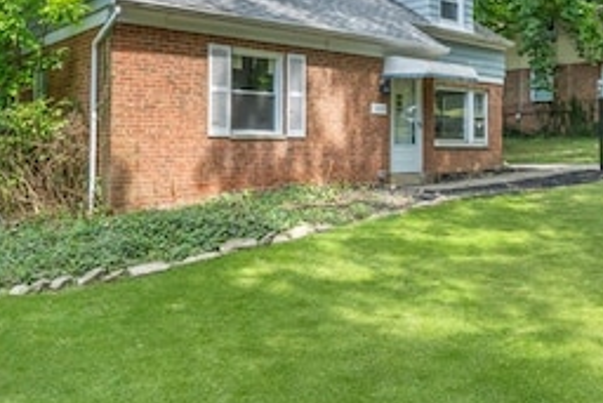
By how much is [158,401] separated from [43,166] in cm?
647

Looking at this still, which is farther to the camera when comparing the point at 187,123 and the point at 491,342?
the point at 187,123

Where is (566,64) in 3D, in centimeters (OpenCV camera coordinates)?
(1108, -575, 2645)

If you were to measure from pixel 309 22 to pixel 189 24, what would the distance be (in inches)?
86.9

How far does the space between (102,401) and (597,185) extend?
33.9 feet

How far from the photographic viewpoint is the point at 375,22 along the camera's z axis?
13.1m

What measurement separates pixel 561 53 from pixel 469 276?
2293 cm

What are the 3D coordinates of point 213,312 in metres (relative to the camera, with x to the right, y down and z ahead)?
(-0.75, 0.93, 5.91)

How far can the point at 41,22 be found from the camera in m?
10.5

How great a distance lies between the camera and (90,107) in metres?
9.73

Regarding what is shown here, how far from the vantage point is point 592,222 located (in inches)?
345

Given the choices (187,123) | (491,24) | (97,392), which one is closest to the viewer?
(97,392)

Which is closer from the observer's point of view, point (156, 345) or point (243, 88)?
point (156, 345)

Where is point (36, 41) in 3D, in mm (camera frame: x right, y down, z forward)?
(-4165, -2581, 10492)

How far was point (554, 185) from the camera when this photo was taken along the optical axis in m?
12.3

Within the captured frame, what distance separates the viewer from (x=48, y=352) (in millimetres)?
5167

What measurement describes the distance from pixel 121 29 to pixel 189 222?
3068mm

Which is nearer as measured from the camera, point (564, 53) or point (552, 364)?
point (552, 364)

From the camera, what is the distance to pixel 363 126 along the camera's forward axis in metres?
12.6

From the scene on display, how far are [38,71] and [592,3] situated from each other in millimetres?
16503

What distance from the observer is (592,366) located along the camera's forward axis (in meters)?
4.35

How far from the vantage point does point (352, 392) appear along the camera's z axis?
422cm

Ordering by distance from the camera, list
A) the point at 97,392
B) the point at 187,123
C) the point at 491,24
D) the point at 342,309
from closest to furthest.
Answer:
the point at 97,392
the point at 342,309
the point at 187,123
the point at 491,24
